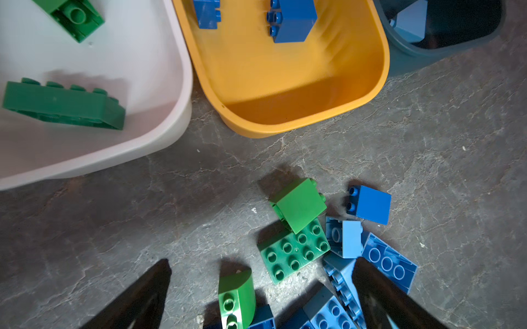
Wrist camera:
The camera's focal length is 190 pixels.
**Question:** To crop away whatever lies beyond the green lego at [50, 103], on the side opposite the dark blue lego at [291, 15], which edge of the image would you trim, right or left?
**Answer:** left

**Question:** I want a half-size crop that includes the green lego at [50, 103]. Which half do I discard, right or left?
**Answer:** right

